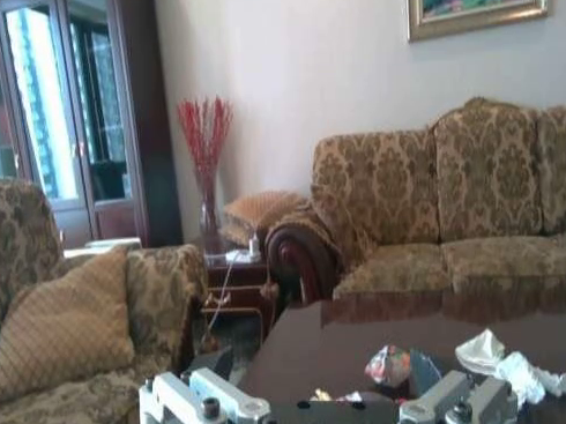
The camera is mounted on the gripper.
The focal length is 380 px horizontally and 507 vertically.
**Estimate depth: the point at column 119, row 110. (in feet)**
It's roughly 8.4 ft from the lens.

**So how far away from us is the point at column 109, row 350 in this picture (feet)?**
3.9 ft, roughly.

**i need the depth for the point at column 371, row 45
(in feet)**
The depth is 8.0 ft.

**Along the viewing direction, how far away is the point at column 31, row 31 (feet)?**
The camera is 9.0 ft from the point at column 31, row 31.

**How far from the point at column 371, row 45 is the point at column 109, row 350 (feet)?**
6.6 ft or so.

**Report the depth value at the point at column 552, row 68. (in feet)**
Looks like 7.0 ft.

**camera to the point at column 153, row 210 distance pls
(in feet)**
Roughly 8.7 ft from the viewpoint.

